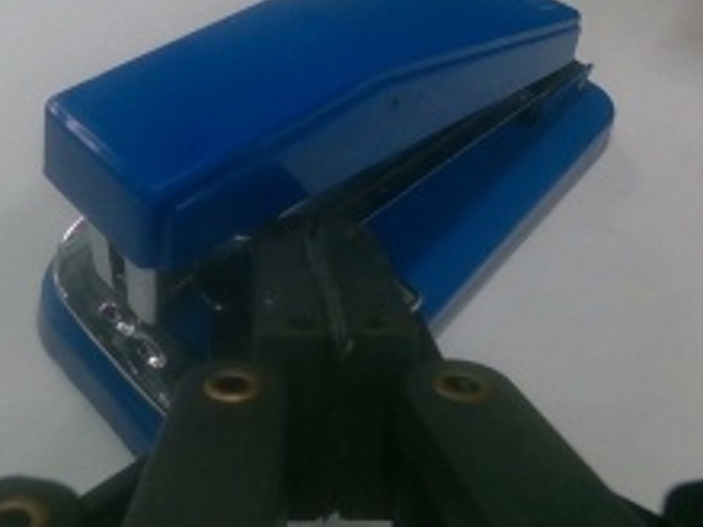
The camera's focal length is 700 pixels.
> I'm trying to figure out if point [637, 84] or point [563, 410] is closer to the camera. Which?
point [563, 410]
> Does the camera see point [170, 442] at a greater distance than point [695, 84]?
No.
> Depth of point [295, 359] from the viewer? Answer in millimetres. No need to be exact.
74
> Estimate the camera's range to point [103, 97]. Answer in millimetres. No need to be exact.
69
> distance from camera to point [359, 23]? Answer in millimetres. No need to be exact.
90
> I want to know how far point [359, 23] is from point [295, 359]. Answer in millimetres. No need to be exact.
45
